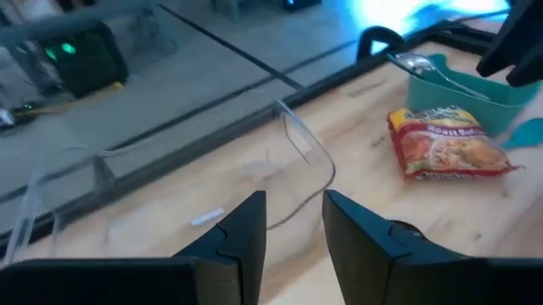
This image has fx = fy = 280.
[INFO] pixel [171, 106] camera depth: 220 centimetres
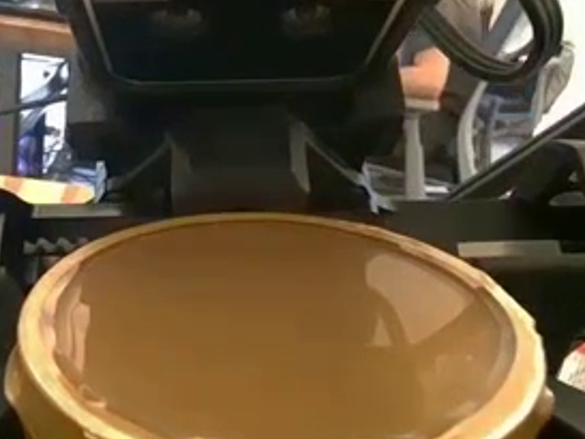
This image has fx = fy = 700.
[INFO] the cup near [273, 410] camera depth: 7 centimetres
